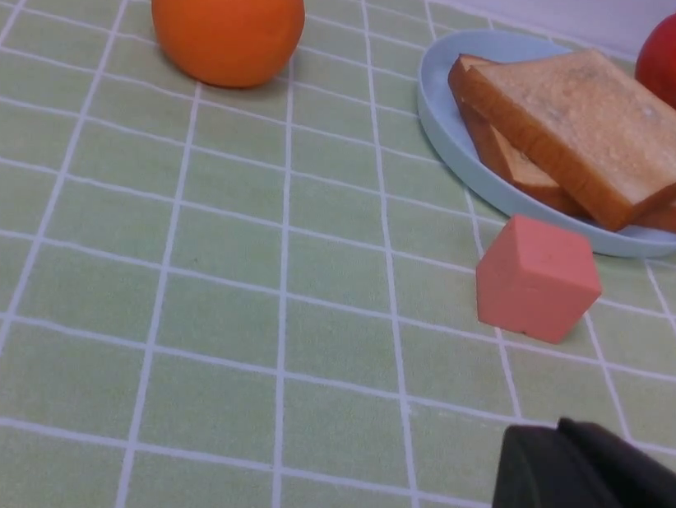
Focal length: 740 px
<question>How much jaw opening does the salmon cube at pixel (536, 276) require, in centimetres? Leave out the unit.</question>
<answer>5</answer>
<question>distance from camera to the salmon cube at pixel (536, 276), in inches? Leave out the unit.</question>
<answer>12</answer>
